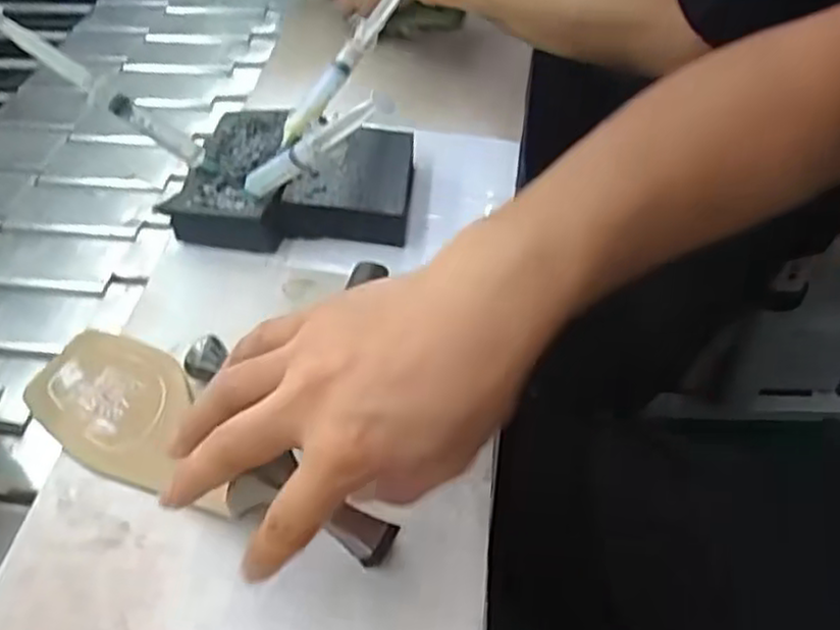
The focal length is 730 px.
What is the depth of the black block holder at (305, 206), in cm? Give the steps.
Endpoints: (159, 204), (406, 234)
True size ≈ 18.4 cm
Size in the image = √((406 - 159)² + (234 - 204)²) = 249 px
Depth = focal length × true size / size in the image = 730 × 18.4 / 249 = 53.9 cm
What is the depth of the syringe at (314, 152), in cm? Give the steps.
Endpoints: (249, 195), (382, 102)
True size ≈ 10.1 cm
Size in the image = √((382 - 249)² + (195 - 102)²) = 162 px
Depth = focal length × true size / size in the image = 730 × 10.1 / 162 = 45.5 cm
